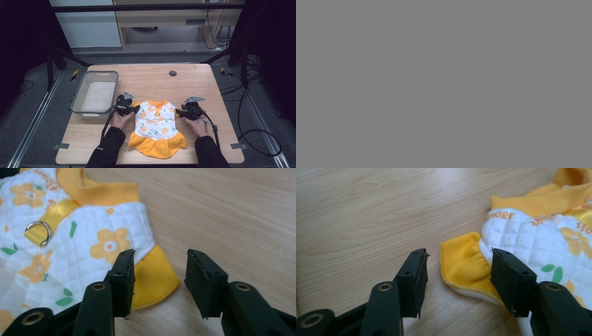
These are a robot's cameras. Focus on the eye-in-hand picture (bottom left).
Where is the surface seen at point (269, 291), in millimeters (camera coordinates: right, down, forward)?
(88, 29, 109)

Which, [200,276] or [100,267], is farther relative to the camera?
[100,267]

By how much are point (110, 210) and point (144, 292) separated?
0.260 ft

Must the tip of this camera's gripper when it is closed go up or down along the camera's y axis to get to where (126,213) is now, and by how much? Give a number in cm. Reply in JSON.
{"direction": "up", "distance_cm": 4.0}

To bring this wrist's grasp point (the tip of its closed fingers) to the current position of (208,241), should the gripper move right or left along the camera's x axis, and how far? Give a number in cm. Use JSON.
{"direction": "right", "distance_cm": 4.5}

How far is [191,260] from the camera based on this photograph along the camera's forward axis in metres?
0.087

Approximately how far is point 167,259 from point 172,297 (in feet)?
0.100

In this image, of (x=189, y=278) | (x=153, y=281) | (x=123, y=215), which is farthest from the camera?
(x=123, y=215)

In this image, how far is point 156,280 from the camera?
0.375ft

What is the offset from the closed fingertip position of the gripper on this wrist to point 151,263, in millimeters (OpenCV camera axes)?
(-6, 2, 1)

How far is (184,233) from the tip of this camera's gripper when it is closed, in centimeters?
4.4

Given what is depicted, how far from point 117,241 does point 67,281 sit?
0.050 m

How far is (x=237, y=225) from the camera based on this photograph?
0.460 ft

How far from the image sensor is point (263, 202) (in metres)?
0.152

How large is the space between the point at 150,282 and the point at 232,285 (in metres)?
0.057

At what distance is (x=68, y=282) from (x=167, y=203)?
0.389ft

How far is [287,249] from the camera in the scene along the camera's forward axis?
0.124 m

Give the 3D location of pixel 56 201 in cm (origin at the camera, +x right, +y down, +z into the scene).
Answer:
(-8.9, -4.9, 14.7)

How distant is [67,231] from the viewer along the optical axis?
13.2 centimetres

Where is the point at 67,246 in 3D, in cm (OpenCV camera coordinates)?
(-6.8, -0.5, 12.8)

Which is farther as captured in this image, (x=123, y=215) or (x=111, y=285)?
(x=123, y=215)

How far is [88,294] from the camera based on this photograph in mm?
63

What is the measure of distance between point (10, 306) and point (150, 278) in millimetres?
111

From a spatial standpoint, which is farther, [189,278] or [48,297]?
[48,297]

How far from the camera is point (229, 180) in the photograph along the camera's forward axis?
17.2 centimetres

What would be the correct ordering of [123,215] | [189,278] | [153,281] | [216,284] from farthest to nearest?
[123,215] > [153,281] > [189,278] > [216,284]

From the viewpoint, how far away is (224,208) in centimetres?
15.1
